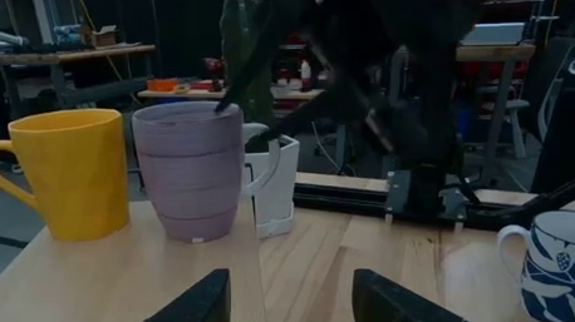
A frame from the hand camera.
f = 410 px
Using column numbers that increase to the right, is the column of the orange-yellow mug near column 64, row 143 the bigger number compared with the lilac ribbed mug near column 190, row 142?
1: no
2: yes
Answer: 1
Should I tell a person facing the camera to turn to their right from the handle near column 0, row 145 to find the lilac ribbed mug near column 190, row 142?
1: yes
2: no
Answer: 2
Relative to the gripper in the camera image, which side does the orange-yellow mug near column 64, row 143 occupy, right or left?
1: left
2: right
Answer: 1
